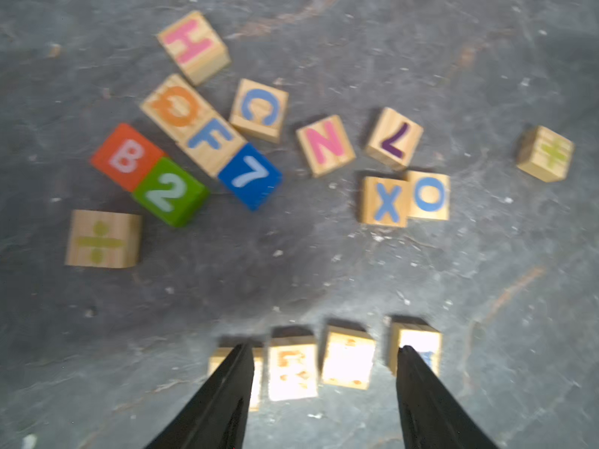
Which way should the camera pan to push the block near column 105, row 234 out of the frame as quickly as possible: right or left? right
Trimming the image from the top edge downward, which of the cube near column 392, row 144 or the block near column 105, row 234 stays visible longer? the block
Assuming x increases rightward, does the cube near column 392, row 144 have a larger x-coordinate than the image's centre pixel? yes
Which way, right or left in the camera's view, would the cube near column 392, row 144 move if kicked on the side turned toward the block near column 105, row 234? right
Using top-left origin pixel coordinates, which of the cube near column 392, row 144 or the block near column 105, row 234 has the maximum vertical coordinate? the block
